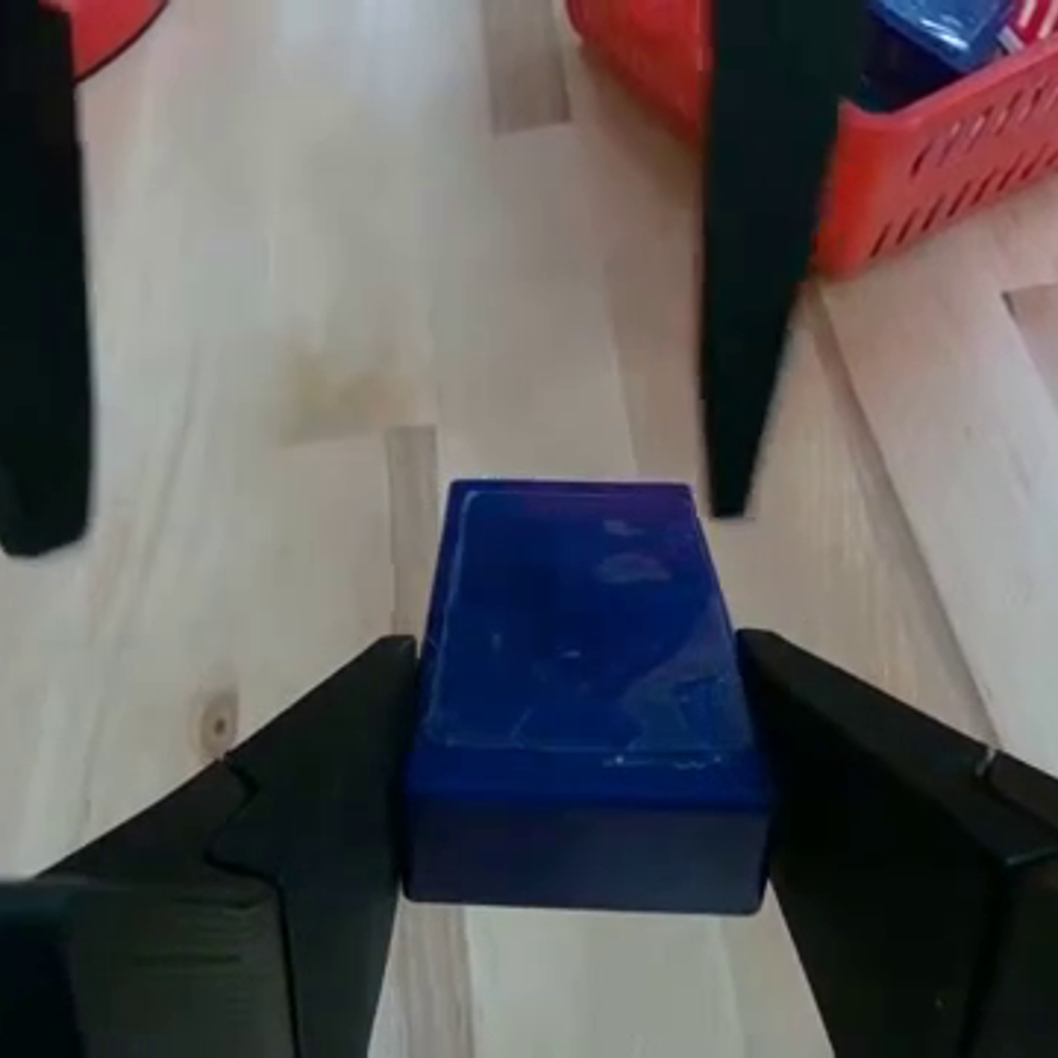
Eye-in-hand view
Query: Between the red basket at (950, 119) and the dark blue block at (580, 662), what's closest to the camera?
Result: The dark blue block
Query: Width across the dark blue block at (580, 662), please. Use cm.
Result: 3.2 centimeters
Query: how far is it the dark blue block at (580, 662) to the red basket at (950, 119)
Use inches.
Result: 5.8 inches
